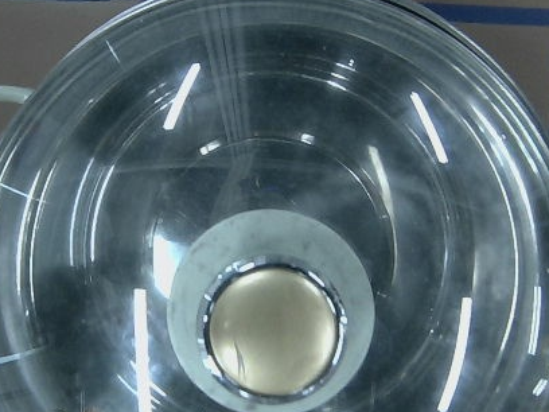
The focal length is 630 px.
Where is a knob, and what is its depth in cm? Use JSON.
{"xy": [271, 327], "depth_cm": 18.4}
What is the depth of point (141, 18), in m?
0.234
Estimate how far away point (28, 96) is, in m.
0.259
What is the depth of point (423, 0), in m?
0.361
